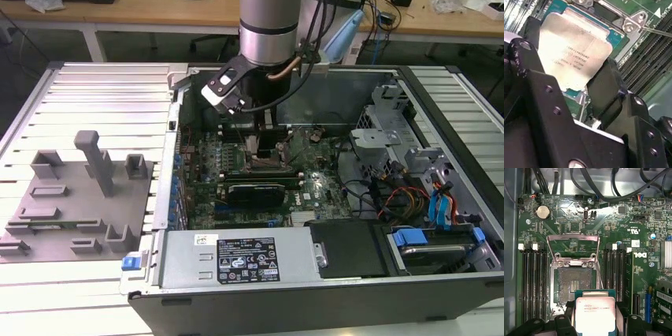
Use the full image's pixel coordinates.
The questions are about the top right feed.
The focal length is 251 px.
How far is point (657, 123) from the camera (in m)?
0.114
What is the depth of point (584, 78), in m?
0.152
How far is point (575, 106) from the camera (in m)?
0.257
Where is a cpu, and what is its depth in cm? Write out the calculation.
Pixel: (572, 55)
Opposite edges: (540, 30), (600, 66)
Size in the image = √((600 − 540)² + (66 − 30)²) = 70 px
True size ≈ 4.1 cm
Depth = focal length × true size ÷ size in the image = 251 × 4.1 ÷ 70 = 14.7 cm
